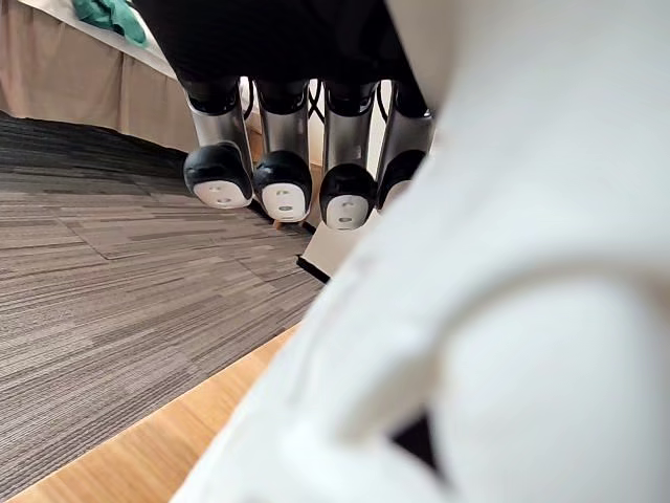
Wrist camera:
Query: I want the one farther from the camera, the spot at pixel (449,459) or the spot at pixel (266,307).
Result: the spot at pixel (266,307)
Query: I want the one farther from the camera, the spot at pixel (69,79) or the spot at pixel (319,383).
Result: the spot at pixel (69,79)
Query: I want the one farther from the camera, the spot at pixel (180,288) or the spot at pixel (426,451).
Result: the spot at pixel (180,288)
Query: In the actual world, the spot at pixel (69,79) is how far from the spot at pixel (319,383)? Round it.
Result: roughly 132 centimeters
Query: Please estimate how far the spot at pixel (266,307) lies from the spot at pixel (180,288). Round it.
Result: roughly 29 centimeters
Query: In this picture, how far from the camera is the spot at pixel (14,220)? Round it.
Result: roughly 90 centimeters
